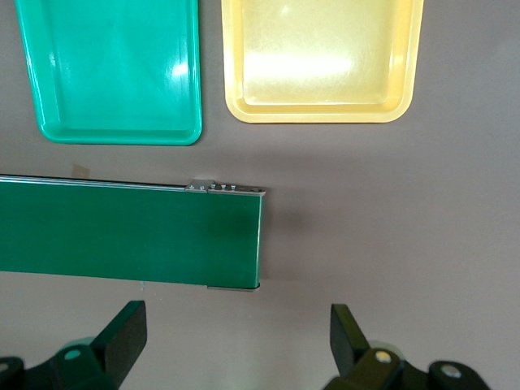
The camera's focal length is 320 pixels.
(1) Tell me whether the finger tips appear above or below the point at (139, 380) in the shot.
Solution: above
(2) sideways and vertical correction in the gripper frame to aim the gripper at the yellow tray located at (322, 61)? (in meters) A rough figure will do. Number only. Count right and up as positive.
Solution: [+0.10, +0.22]
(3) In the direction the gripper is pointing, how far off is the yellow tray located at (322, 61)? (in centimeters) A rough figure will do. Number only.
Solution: 32
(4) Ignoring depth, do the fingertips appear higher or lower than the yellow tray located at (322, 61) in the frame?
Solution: lower
